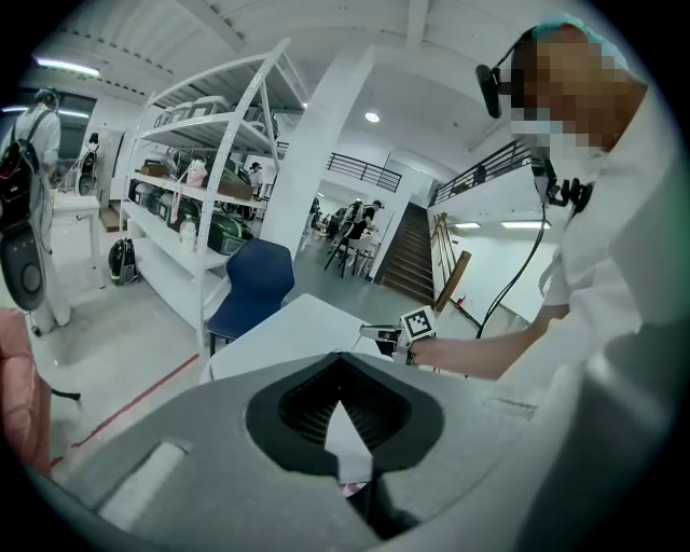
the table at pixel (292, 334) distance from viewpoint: 1.9 feet
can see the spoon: False
